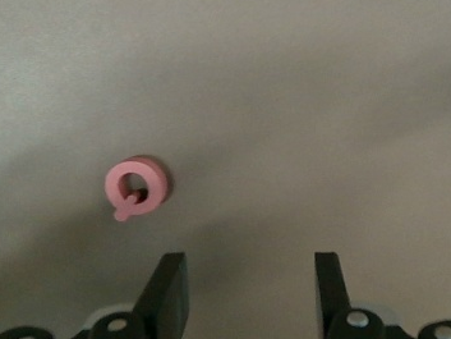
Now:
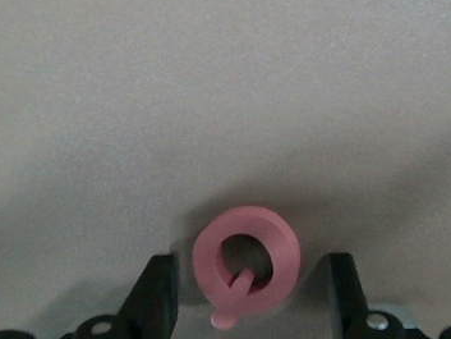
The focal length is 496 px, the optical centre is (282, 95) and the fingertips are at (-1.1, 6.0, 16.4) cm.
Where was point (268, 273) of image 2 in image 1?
[148, 194]
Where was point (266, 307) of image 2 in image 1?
[145, 210]
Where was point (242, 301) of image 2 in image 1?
[132, 207]
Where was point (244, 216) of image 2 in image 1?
[132, 163]
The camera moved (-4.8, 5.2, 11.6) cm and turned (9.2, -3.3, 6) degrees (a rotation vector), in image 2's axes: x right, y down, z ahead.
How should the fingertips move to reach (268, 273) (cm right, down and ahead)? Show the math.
Match in image 1: (148, 194)
Lens distortion: small
With the camera's turn undone = (148, 194) rotated by (-9.2, 3.3, -6) degrees = (188, 291)
Disparity in x = 188 - 268 = -80 px
Pixels from centre = 188 - 282 = -94 px
Depth = (focal length · move right - pixels from centre · move ahead) / disparity = (496 · (-4.8) - (-94) · 11.6) / (-80) = (-2380.8 - (-1090.4)) / (-80) = -1290.4 / (-80) = 16.1 cm
Right of the camera = (x - centre x) · depth / focal length = (268 - 282) · 16.1 / 496 = -0.5 cm
Down from the camera = (y - centre y) · depth / focal length = (273 - 95) · 16.1 / 496 = 5.8 cm
Offset = (right, down, depth) - fingertips = (-0.5, 5.8, 16.1) - (-1.1, 6.0, 16.4) = (0.6, -0.2, -0.3) cm
Between the fingers? yes
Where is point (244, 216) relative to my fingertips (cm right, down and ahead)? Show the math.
Match in image 1: (132, 163)
Lens distortion: small
With the camera's turn undone = (132, 163) rotated by (-9.2, 3.3, -6) degrees = (170, 259)
Disparity in x = 170 - 244 = -74 px
Pixels from centre = 170 - 282 = -112 px
Depth = (focal length · move right - pixels from centre · move ahead) / disparity = (496 · (-4.8) - (-112) · 11.6) / (-74) = (-2380.8 - (-1299.2)) / (-74) = -1081.6 / (-74) = 14.6 cm
Right of the camera = (x - centre x) · depth / focal length = (244 - 282) · 14.6 / 496 = -1.1 cm
Down from the camera = (y - centre y) · depth / focal length = (216 - 95) · 14.6 / 496 = 3.6 cm
Offset = (right, down, depth) - fingertips = (-1.1, 3.6, 14.6) - (-1.1, 6.0, 16.4) = (0.0, -2.4, -1.8) cm
Between the fingers? no
